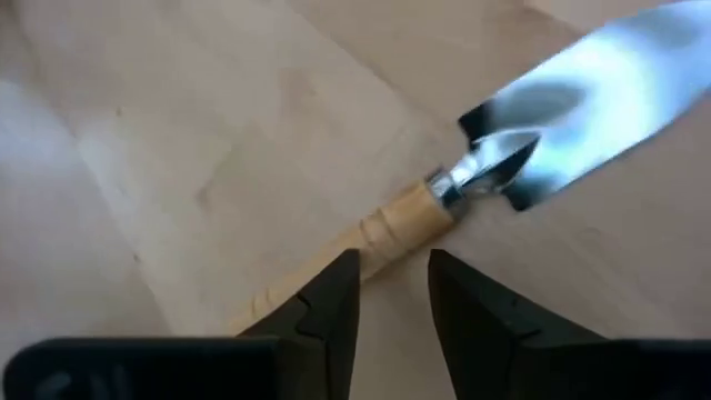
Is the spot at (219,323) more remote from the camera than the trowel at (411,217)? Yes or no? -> Yes.
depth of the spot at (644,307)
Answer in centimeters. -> 8.5 centimeters.
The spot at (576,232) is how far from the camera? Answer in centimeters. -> 9.3 centimeters.
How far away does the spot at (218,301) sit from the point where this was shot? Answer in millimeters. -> 142 millimeters.
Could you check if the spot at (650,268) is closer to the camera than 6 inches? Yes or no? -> Yes.
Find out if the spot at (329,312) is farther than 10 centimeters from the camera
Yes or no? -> No.
